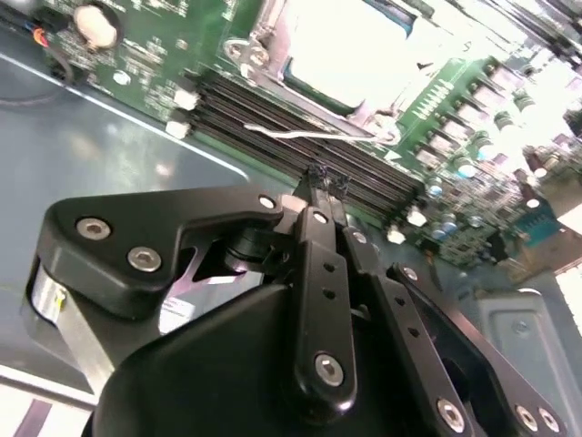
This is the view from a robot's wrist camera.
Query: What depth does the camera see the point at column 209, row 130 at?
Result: Its depth is about 0.212 meters.
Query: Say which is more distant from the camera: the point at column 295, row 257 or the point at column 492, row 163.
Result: My answer is the point at column 492, row 163.
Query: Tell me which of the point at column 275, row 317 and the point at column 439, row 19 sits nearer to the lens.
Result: Going with the point at column 275, row 317.
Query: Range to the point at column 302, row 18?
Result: Looks like 0.158 meters.
